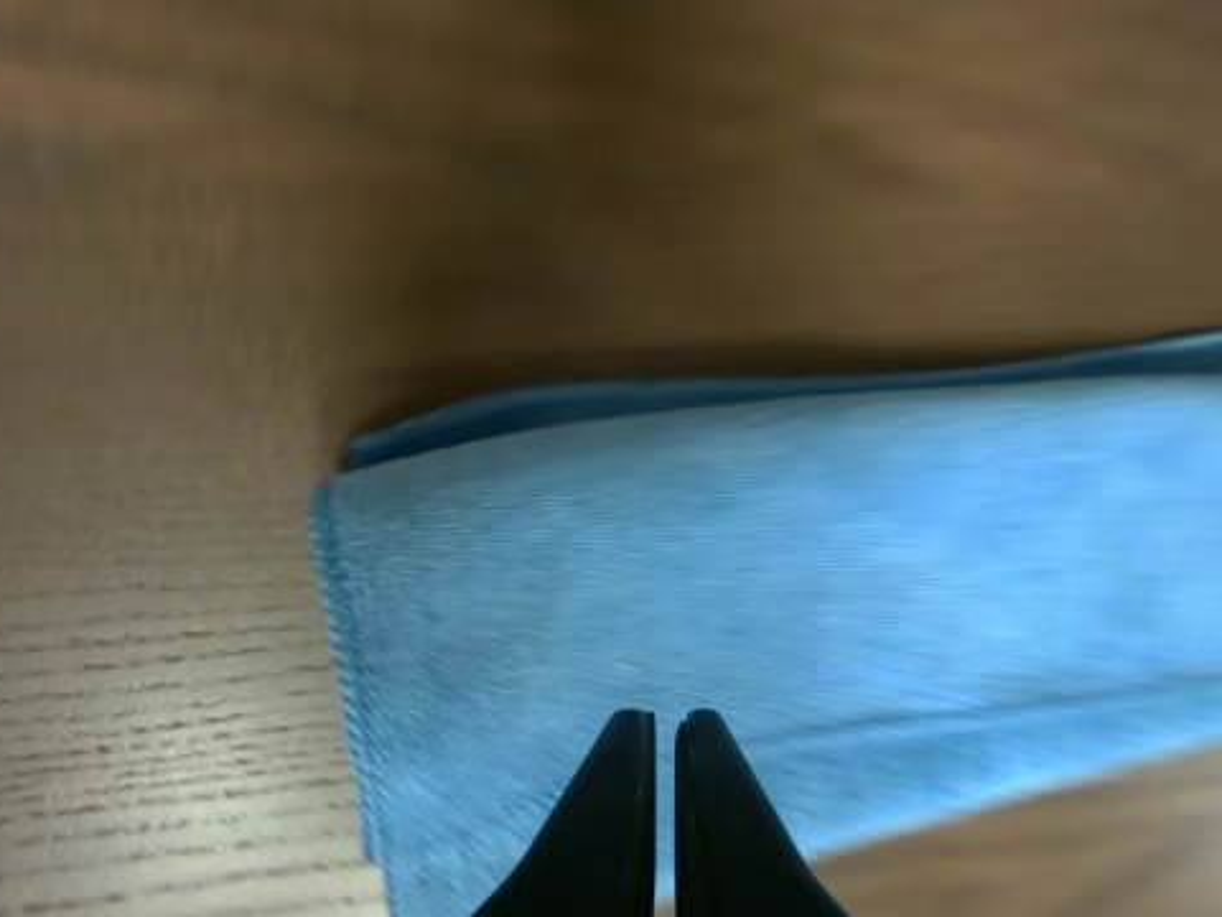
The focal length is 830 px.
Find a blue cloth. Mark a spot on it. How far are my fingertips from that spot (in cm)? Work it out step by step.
Where the fingertips would meet: pixel (652, 753), depth ≈ 9.5 cm
Blue cloth: pixel (1006, 576), depth ≈ 20.2 cm
Ahead = object depth − fingertip depth = 20.2 − 9.5 = 10.7 cm
Right of the fingertips ≈ 8.6 cm
Down from the fingertips ≈ -0.5 cm
Total distance = √(ahead² + right² + down²) = √(10.7² + 8.6² + (-0.5)²) = 13.7 cm
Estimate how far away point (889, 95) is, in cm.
19.3
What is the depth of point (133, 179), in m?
0.151
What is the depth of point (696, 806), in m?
0.069
